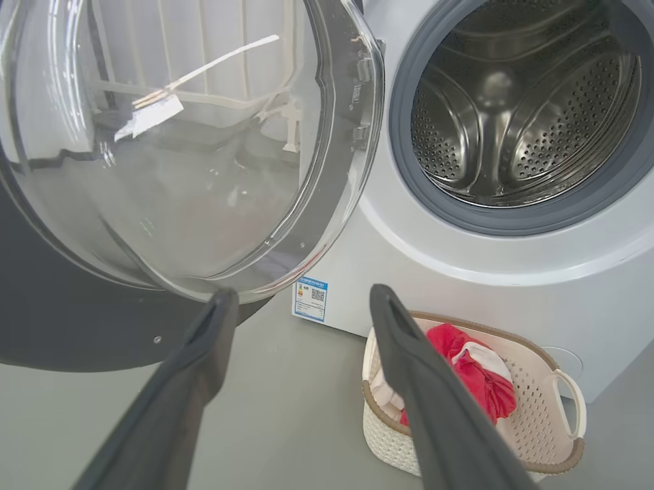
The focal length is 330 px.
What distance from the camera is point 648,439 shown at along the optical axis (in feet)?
1.969

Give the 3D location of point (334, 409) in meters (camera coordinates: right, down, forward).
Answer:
(0.013, 0.284, 0.560)

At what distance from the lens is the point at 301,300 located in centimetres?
67.9

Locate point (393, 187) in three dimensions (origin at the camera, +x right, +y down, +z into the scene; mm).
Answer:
(107, -93, 547)

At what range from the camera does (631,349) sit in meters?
0.494

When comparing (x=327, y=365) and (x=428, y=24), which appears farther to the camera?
(x=327, y=365)

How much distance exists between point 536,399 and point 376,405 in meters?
0.289

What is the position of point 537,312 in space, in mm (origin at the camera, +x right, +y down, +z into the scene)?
(338, 109, 535)

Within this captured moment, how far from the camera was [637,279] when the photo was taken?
1.493ft

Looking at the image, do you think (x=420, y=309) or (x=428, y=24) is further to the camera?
(x=420, y=309)

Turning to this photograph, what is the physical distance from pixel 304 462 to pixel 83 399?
1.210 ft

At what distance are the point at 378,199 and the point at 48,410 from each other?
2.058ft

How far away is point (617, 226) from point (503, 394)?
0.944 feet

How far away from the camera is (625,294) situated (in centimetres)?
46.9

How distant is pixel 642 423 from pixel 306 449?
2.179 feet

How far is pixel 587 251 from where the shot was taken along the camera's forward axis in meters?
0.477

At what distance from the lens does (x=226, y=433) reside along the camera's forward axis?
0.499 m

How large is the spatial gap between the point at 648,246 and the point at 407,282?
33.5 centimetres

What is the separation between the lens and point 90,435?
46.3 cm

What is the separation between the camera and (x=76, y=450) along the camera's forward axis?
44.5 cm
